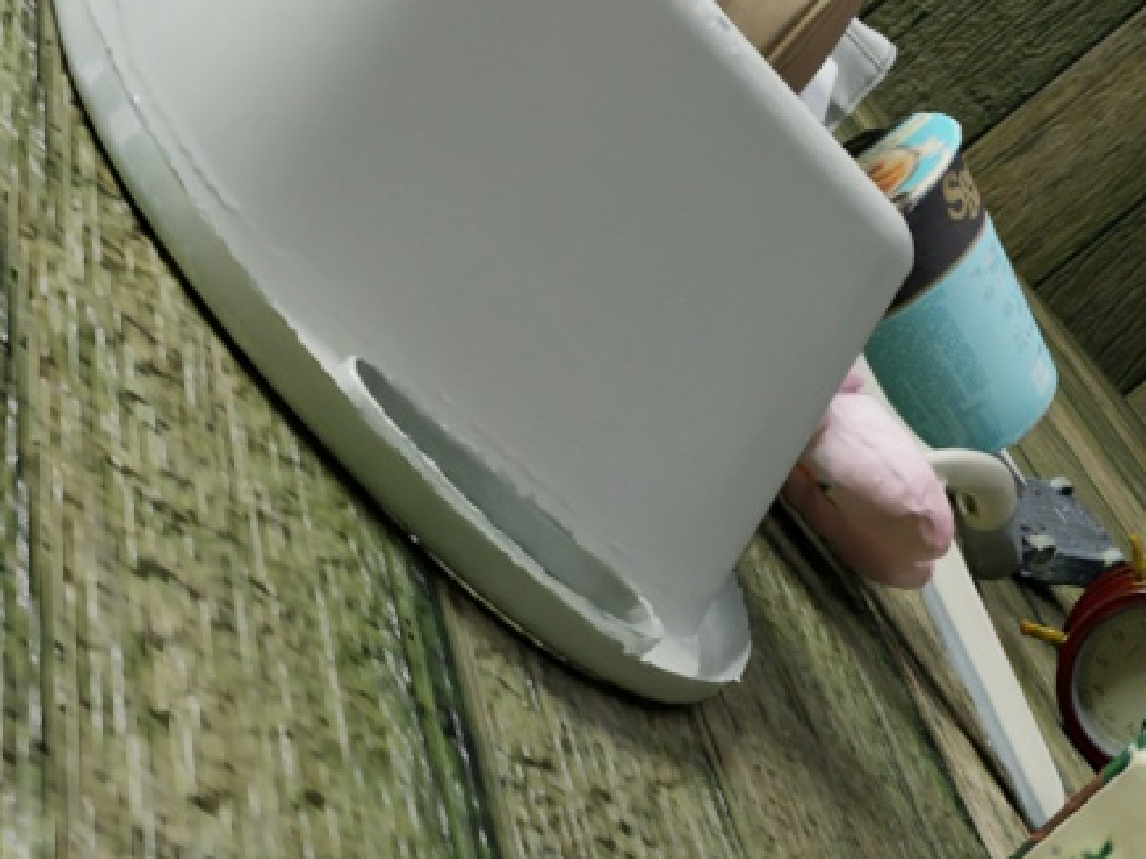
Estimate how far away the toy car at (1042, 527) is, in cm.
112.8
